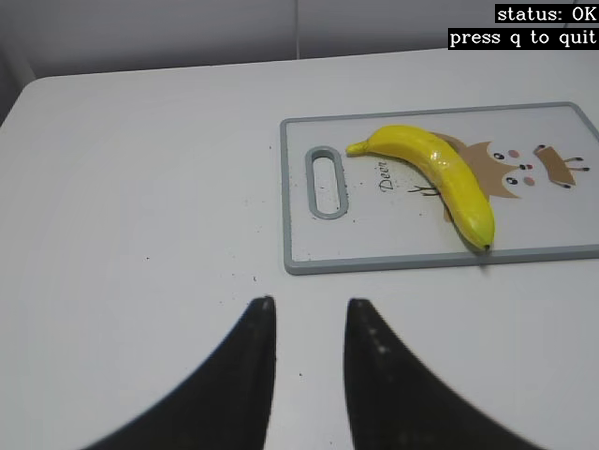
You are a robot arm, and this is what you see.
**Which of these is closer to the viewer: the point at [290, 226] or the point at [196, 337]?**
It looks like the point at [196, 337] is nearer.

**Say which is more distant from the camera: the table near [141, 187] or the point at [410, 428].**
My answer is the table near [141, 187].

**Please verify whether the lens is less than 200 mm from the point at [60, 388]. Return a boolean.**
False

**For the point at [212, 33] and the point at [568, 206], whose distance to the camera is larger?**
The farther one is the point at [212, 33].

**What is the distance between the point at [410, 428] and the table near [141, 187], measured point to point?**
It's about 462 mm.

